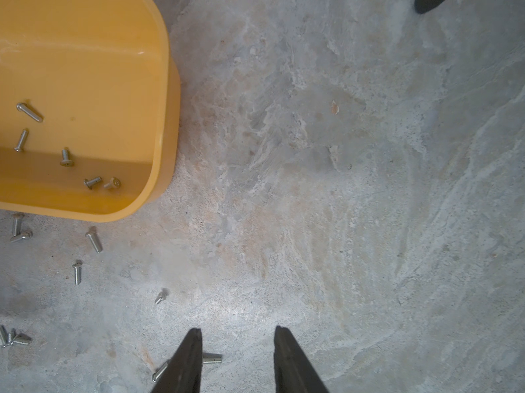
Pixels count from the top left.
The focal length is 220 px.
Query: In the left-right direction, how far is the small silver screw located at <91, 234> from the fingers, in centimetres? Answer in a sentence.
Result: The TCP must translate sideways to align with the small silver screw located at <91, 234>, by 16.0 centimetres left.
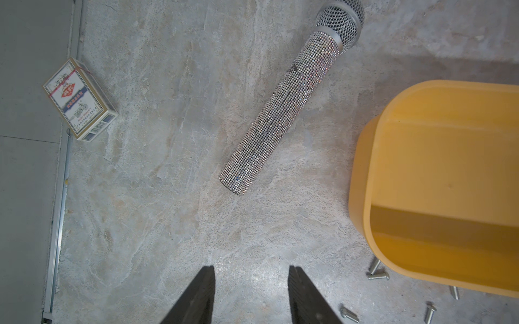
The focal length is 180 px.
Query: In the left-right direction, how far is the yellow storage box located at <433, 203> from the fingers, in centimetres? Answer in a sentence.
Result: The TCP must translate sideways to align with the yellow storage box located at <433, 203>, by 21.2 centimetres right.
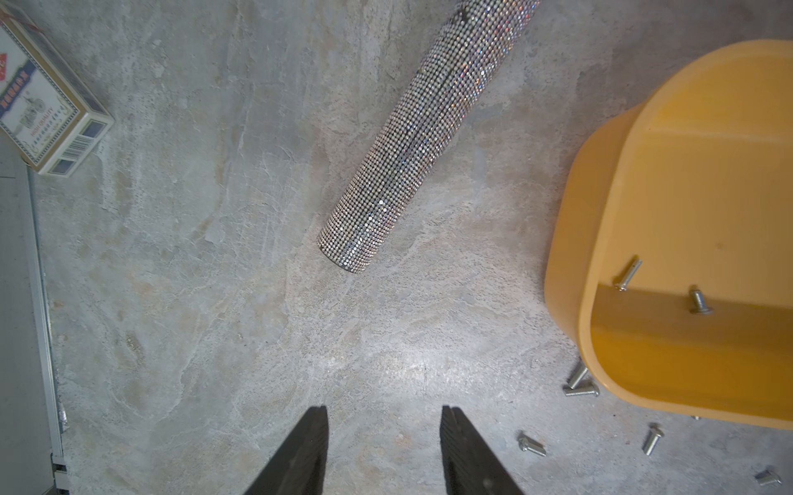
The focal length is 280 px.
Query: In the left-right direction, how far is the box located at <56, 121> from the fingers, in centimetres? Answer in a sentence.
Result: The TCP must translate sideways to align with the box located at <56, 121>, by 21.7 centimetres left.
